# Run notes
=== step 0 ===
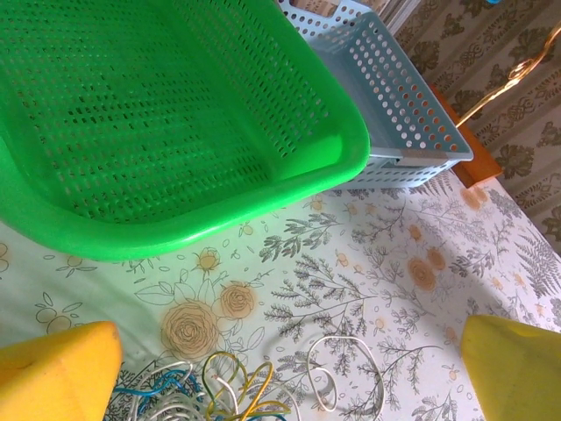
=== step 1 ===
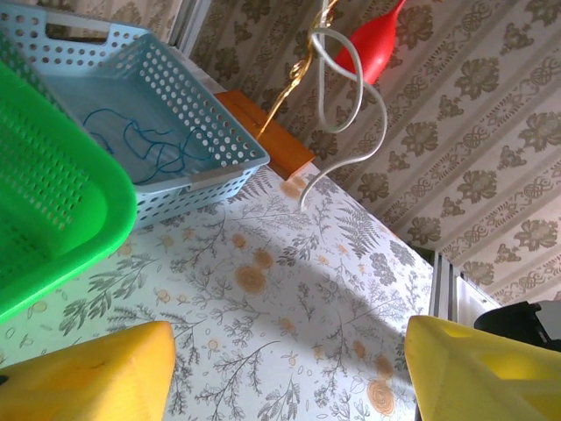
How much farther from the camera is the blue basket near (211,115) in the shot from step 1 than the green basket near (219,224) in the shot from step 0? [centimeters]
31.0 cm
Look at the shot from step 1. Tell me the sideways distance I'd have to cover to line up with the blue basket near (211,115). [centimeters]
left 10.5 cm
